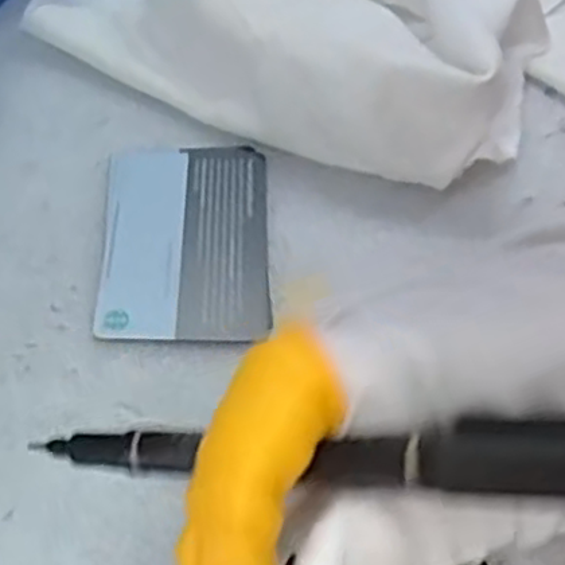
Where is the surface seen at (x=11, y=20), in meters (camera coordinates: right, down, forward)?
(-0.121, -0.117, 0.373)

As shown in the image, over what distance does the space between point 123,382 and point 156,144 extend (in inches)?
4.16

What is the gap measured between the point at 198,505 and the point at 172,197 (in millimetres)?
162

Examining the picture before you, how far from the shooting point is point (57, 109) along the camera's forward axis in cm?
33.9

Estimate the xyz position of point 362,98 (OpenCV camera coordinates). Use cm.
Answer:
(2.5, -6.1, 29.6)

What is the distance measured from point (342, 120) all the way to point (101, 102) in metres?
0.099

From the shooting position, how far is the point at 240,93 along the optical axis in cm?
32.0

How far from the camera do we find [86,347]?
0.264m

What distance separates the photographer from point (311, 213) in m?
0.306

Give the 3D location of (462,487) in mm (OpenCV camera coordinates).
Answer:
(30, 36, 164)

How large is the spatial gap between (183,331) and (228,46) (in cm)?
11.8

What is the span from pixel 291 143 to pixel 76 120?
87 millimetres

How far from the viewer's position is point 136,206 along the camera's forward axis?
303 millimetres

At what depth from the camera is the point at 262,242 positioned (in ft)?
0.976

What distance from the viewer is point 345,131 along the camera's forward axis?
30.5 cm

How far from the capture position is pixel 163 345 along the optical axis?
0.875ft

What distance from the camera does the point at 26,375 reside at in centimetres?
25.8
